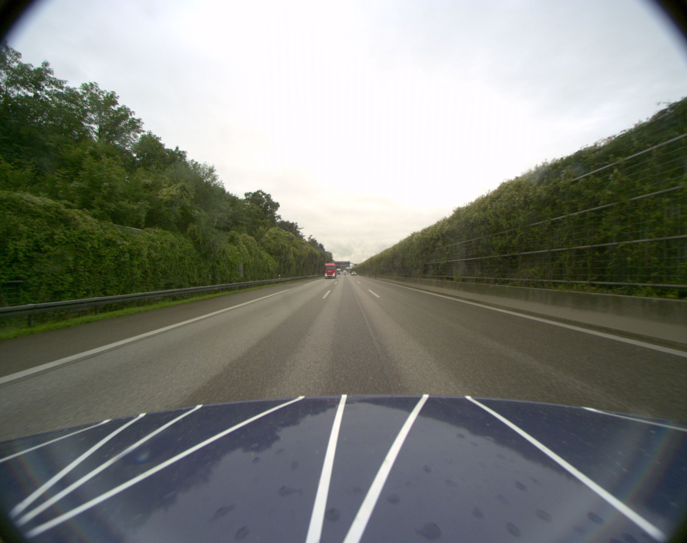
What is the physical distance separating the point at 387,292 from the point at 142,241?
51.2ft

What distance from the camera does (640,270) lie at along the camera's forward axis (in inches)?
217

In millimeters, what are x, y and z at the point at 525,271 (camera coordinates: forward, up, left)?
(9382, 100, -7032)

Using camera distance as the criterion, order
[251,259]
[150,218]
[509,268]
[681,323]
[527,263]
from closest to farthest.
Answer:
[681,323]
[527,263]
[509,268]
[150,218]
[251,259]

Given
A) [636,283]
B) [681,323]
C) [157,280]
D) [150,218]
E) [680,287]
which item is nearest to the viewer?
[681,323]

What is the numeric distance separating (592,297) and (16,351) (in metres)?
14.5

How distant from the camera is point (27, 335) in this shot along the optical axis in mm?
6838

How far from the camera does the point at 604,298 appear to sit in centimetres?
638

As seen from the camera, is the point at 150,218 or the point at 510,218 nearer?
the point at 510,218

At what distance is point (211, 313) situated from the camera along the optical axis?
34.4 feet

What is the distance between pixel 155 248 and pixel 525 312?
1803cm

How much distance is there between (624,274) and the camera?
5.85m

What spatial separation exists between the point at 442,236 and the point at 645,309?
12.5 meters

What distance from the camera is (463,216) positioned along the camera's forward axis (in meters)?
13.3

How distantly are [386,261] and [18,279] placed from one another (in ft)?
107

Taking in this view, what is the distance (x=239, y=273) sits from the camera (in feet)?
78.7

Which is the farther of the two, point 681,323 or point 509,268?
point 509,268

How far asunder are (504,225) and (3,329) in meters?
18.5

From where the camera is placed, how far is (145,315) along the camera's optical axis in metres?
10.4

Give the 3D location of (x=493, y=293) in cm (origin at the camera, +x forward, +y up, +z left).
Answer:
(998, -78, -616)

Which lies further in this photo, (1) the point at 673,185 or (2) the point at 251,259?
(2) the point at 251,259

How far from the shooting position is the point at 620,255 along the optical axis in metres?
5.85

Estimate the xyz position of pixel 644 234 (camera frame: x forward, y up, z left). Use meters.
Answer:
(5.64, 0.93, -7.01)
